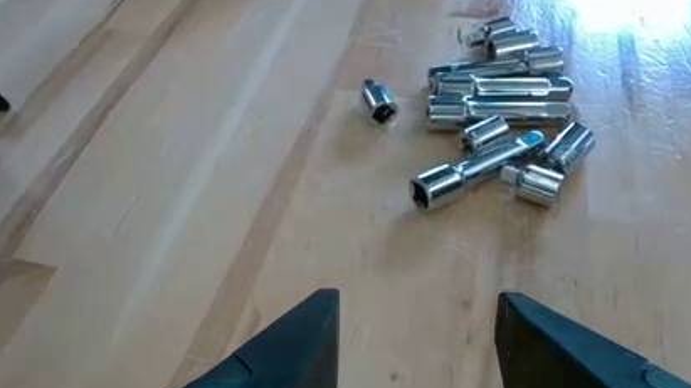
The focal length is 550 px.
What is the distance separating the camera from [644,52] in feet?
1.016

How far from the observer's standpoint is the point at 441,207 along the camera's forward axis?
9.67 inches

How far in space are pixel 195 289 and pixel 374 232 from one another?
0.261ft

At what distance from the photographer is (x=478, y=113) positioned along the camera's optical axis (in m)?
0.269

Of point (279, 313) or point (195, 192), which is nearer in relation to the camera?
point (279, 313)

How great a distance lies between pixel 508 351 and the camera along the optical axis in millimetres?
94

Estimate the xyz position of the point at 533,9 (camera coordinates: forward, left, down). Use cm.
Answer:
(34.6, -11.9, -11.6)

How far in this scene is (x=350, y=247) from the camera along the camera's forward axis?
0.768ft

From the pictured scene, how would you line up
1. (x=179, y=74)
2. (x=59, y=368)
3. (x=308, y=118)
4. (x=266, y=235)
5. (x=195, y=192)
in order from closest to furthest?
(x=59, y=368) < (x=266, y=235) < (x=195, y=192) < (x=308, y=118) < (x=179, y=74)

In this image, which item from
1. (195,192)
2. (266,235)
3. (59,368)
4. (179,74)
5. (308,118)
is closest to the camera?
(59,368)

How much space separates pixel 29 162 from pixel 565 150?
0.878ft

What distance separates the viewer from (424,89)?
301mm

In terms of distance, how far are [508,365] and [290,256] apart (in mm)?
150

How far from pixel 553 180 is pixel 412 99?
3.69 inches

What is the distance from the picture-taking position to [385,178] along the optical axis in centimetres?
26.0

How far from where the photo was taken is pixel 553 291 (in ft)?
0.699

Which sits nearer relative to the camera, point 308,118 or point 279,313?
point 279,313

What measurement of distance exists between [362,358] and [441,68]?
0.167m

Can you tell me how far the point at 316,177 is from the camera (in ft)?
0.865

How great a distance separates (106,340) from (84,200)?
0.081 m

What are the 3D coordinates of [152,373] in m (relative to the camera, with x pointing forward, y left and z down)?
(0.202, 0.073, 0.068)

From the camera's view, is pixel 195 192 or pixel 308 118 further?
pixel 308 118

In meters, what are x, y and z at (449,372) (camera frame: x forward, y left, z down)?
(0.194, -0.038, 0.065)
